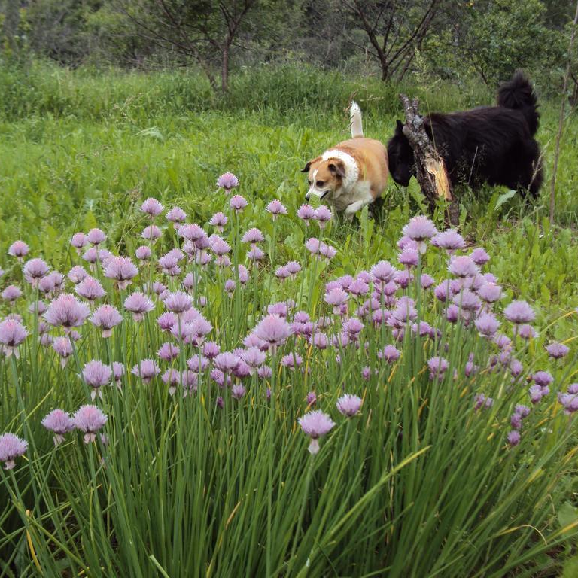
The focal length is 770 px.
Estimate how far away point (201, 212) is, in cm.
381.6
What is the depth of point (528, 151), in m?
4.535
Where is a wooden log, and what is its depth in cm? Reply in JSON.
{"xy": [427, 160], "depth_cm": 399.6}
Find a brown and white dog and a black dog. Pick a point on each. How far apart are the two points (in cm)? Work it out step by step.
Brown and white dog: at (350, 171), depth ≈ 395.3 cm
Black dog: at (482, 142), depth ≈ 434.6 cm
Difference across the image ≈ 83.6 cm
Depth difference = 434.6 − 395.3 = 39.3 cm
Total distance = √(difference across the image² + depth difference²) = √(83.6² + 39.3²) = 92.4 cm
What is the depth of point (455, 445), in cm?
188.5
